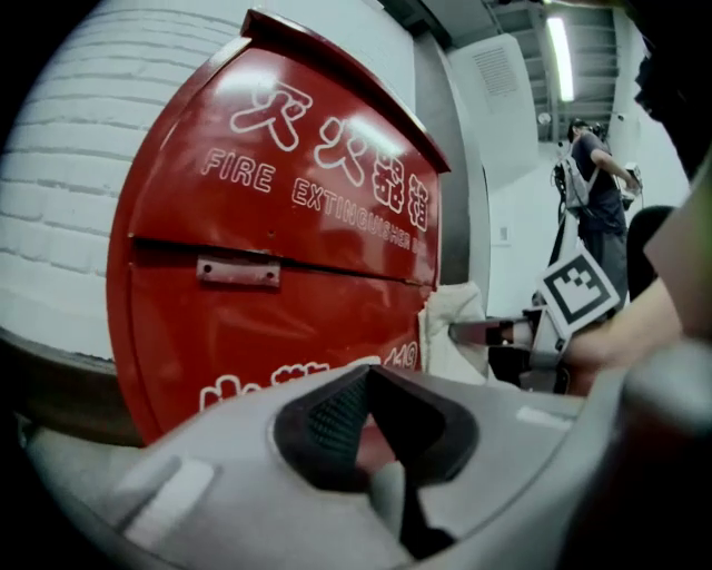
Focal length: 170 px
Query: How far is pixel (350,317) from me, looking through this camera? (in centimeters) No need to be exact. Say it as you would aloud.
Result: fourteen centimetres
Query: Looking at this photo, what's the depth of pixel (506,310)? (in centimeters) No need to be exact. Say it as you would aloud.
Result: two hundred centimetres
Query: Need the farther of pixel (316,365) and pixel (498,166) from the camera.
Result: pixel (498,166)
